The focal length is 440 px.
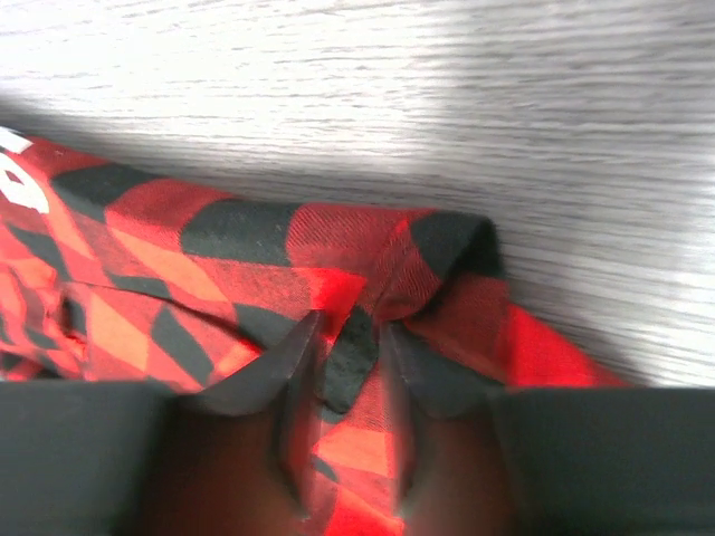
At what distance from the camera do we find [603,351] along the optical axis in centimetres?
12.2

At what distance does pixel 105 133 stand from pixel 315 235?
0.119 m

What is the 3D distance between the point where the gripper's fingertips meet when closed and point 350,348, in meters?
0.010

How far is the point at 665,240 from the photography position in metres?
0.101

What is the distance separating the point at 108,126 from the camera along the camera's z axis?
0.179 m

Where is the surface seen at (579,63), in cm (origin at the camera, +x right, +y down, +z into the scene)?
(4.7, -4.3, 9.2)

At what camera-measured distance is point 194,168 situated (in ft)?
0.542

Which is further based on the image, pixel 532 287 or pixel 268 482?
pixel 532 287

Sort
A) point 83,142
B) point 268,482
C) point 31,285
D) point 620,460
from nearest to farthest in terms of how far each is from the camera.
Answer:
point 620,460 → point 268,482 → point 83,142 → point 31,285

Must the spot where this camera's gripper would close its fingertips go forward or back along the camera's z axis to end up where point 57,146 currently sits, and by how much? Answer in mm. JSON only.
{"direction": "forward", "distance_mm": 37}

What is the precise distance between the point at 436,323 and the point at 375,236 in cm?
3.0

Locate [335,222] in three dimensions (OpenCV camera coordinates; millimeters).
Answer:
(-7, -13, 126)

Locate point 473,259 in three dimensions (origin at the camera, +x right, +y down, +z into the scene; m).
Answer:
(0.031, -0.002, 0.119)

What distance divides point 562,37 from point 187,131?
0.125 m

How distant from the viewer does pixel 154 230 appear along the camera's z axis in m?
0.156

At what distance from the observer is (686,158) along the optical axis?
91mm

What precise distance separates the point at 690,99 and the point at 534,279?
0.176 feet

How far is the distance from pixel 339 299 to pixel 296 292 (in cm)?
1.6

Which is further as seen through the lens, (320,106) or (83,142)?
(83,142)

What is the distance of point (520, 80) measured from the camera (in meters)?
0.099

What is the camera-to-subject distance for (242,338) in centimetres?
17.8

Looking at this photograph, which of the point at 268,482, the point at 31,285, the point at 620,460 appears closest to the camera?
the point at 620,460

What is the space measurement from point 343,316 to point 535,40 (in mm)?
89

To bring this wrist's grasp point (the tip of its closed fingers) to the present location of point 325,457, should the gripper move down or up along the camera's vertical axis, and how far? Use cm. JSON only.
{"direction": "down", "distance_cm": 6.7}

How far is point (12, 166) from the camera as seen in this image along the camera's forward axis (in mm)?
189

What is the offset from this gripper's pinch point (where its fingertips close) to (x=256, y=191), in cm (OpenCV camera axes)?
(-3.4, -4.5, 0.7)

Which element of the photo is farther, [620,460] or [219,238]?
[219,238]
